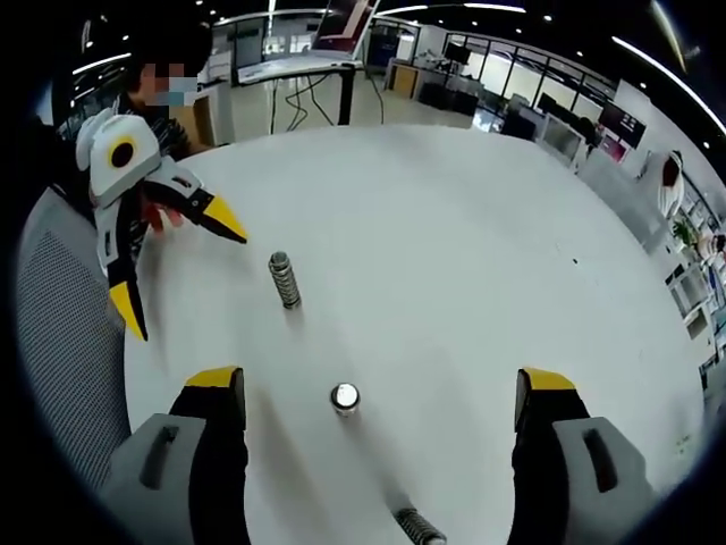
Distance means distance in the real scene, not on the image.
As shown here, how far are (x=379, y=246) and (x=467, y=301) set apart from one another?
0.106m

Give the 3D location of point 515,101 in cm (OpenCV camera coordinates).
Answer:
(253.6, -295.0, 289.6)

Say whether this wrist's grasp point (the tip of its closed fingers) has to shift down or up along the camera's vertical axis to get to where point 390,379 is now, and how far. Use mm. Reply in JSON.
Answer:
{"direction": "down", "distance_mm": 21}

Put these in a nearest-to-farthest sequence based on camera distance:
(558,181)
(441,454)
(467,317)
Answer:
(441,454), (467,317), (558,181)

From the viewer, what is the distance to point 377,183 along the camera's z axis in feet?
1.084

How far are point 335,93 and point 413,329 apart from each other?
3486 millimetres

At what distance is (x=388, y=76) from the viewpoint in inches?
138.70

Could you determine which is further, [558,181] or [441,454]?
[558,181]

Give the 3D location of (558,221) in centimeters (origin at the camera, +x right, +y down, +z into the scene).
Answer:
(36.2, -9.1, 35.6)

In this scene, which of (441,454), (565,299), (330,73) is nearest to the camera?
(441,454)

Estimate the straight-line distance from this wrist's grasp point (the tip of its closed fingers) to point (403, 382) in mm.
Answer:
49

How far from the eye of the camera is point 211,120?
4.573 feet

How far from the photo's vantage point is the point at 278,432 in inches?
5.07

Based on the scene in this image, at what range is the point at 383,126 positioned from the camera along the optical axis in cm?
50.7

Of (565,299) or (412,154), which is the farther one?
(412,154)

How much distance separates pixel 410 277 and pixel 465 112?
4604mm

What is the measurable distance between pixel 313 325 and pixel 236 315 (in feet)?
0.230

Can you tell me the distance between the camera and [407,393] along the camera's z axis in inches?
6.27

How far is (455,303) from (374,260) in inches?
3.49

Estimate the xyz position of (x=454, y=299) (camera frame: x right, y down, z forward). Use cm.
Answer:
(7.8, 2.9, 21.8)

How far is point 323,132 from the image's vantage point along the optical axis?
0.447m

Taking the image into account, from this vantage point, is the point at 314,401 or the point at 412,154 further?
the point at 412,154

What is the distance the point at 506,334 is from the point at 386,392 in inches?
5.03

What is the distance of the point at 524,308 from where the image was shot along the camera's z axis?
0.220 meters

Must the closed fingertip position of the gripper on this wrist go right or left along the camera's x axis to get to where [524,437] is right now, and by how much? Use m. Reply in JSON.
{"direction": "right", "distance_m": 0.051}

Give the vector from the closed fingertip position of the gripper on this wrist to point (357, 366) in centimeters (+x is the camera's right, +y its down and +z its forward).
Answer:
(-1.5, 1.1, 4.4)

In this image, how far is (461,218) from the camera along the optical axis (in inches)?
11.92
